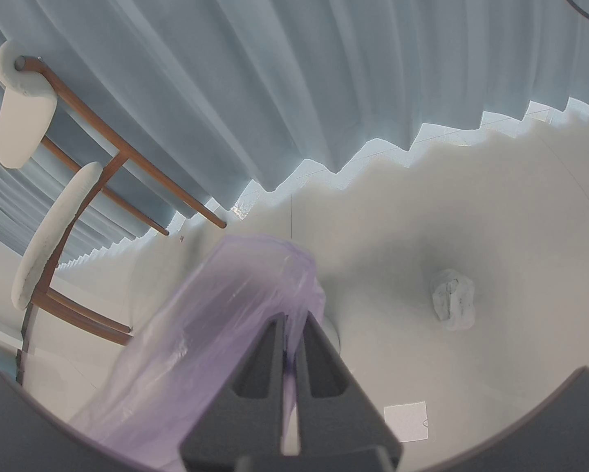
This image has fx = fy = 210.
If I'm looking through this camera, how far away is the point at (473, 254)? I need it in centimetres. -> 34.7 cm
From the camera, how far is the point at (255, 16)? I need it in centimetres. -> 24.1 cm
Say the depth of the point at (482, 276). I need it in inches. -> 12.7 in
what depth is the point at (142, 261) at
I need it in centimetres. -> 83.8 cm
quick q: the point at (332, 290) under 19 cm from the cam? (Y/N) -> N
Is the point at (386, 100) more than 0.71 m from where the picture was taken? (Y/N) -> N
